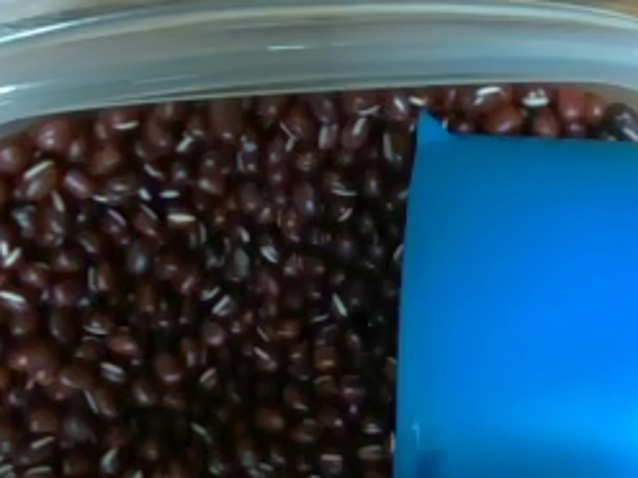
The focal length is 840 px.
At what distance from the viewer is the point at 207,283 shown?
162mm

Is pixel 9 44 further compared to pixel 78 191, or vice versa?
pixel 9 44

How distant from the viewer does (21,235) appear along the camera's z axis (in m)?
0.155

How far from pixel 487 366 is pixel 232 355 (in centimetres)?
7.6

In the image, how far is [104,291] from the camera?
0.524ft

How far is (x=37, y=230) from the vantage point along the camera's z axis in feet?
0.508

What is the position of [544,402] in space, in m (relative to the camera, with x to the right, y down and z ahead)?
(0.028, 0.020, 0.100)

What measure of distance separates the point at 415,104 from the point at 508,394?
72 millimetres

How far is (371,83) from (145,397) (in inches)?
2.88

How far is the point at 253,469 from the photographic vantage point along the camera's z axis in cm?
17.2

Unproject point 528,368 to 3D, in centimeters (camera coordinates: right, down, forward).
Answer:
(2.6, 1.6, 10.1)

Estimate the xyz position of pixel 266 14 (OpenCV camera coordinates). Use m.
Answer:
(-0.011, -0.048, 0.183)

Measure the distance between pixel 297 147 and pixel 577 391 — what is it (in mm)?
76

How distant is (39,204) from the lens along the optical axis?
15.4cm

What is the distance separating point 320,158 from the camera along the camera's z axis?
0.158 metres

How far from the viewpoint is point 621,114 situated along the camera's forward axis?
156 mm

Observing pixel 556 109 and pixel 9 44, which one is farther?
pixel 9 44

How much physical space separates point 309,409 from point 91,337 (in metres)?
0.044

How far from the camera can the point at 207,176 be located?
0.157 m
